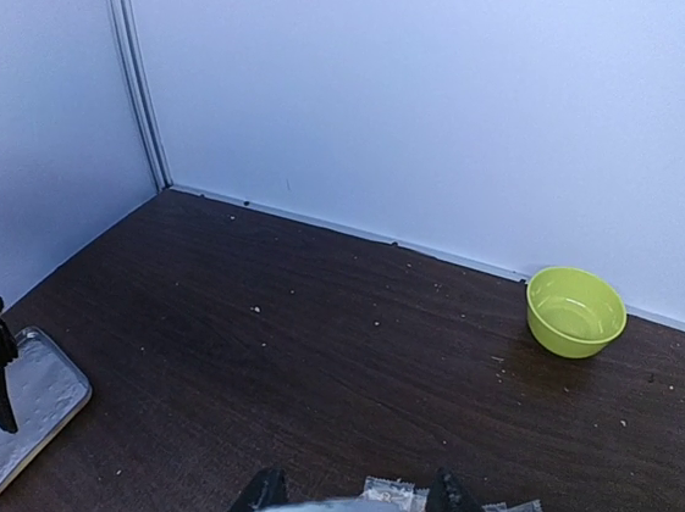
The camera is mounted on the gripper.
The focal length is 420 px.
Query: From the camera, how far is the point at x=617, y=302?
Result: 37.8cm
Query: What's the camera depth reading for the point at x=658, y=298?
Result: 41.9cm
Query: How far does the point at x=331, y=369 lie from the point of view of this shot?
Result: 39.8cm
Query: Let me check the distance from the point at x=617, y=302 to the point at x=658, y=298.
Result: 11.3cm
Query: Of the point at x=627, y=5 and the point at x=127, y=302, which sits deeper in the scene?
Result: the point at x=127, y=302
